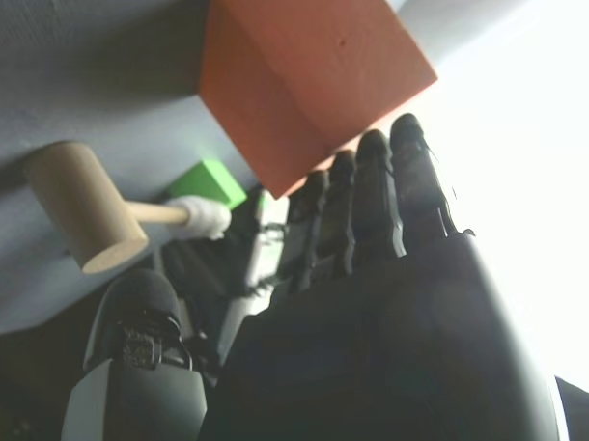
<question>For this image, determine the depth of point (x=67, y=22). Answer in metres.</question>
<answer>0.13 meters.</answer>
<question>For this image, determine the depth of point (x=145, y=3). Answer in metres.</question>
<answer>0.15 meters.</answer>
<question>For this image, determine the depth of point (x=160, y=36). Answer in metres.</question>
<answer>0.17 meters.</answer>
